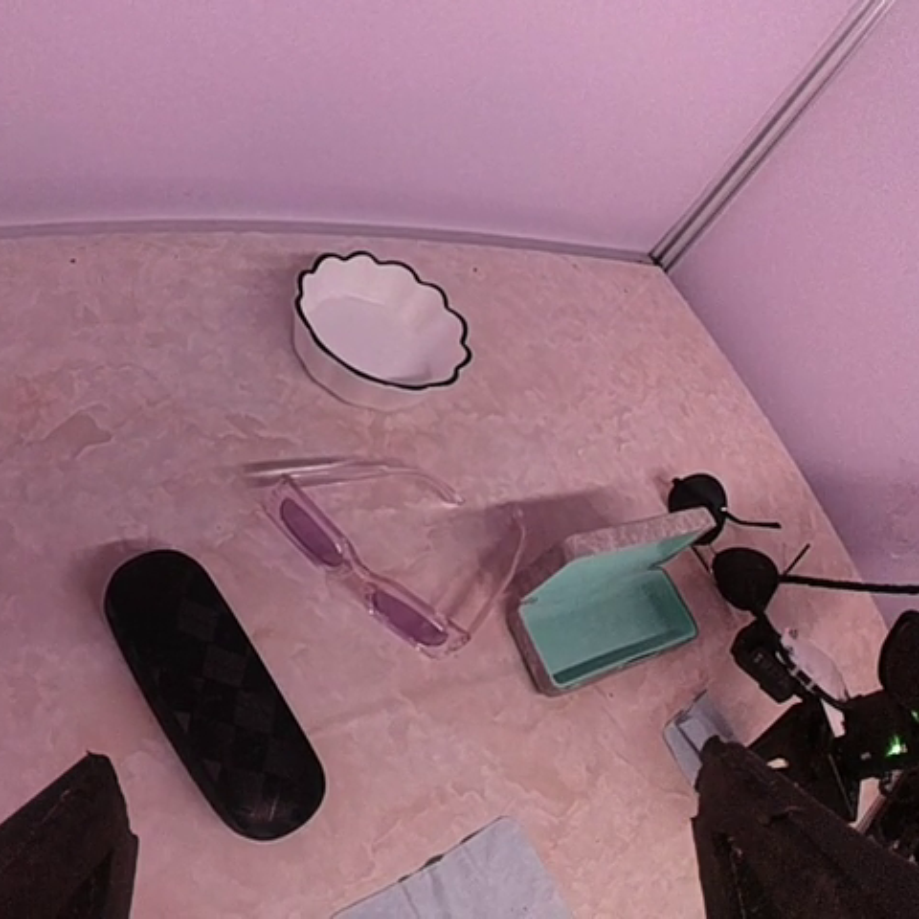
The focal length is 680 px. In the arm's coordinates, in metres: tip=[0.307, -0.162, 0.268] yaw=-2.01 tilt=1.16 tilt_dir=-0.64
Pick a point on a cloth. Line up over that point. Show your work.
Cloth: at (489, 879)
Spot straight below the gripper: (194, 862)
Gap right in the image ≈ 0.166 m
Gap up in the image ≈ -0.003 m
Image right, in the arm's axes = (cos(yaw), sin(yaw)) = (cos(-2.01), sin(-2.01)) = (-0.425, -0.905)
Image up, in the arm's axes = (-sin(yaw), cos(yaw)) = (0.905, -0.425)
Move = gap right × image right + gap up × image up = 0.166 × (-0.425, -0.905) + (-0.003) × (0.905, -0.425) = (-0.073, -0.149) m
Goal = tip + move = (0.307, -0.162) + (-0.073, -0.149) = (0.234, -0.311) m
Length of the move = √((-0.073)² + (-0.149)²) = 0.166 m
Lined up before the move (within 0.02 m)? 0.166 ≥ 0.02, so no
